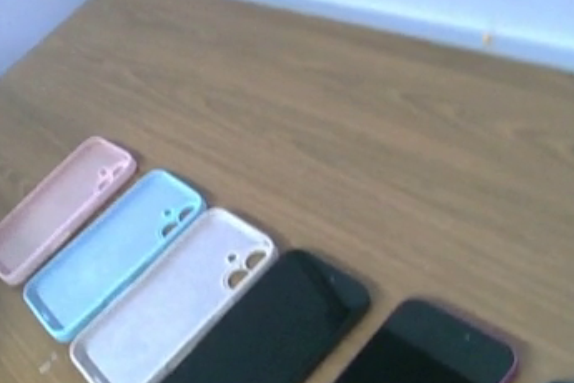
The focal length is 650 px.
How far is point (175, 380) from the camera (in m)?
0.405
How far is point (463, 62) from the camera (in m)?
0.475
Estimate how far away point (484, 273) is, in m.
0.366
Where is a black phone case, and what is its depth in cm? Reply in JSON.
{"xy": [247, 367], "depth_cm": 38.7}
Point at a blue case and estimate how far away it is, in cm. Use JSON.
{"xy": [117, 247], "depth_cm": 50.7}
